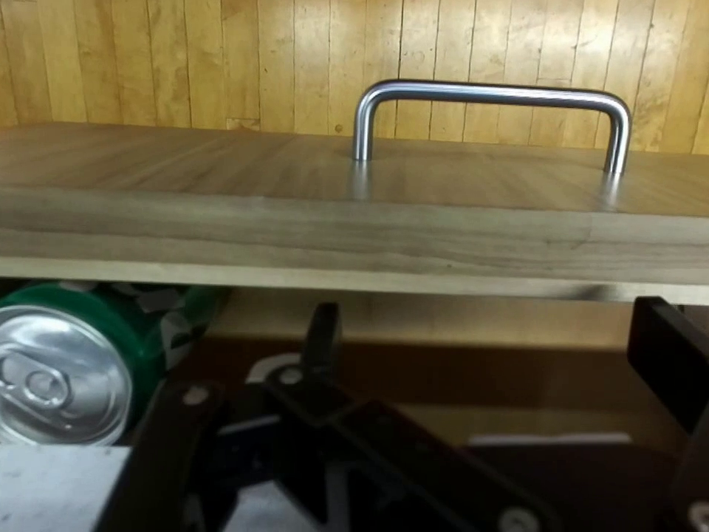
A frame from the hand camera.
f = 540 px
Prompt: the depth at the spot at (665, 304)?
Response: The spot at (665, 304) sits about 5.7in away.

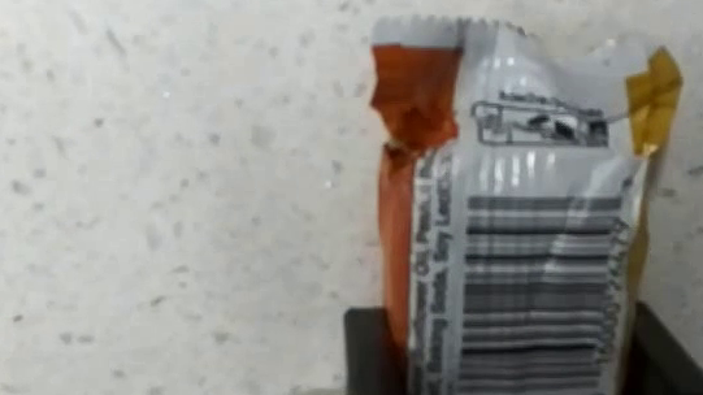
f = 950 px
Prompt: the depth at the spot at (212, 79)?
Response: The spot at (212, 79) sits about 6.4in away.

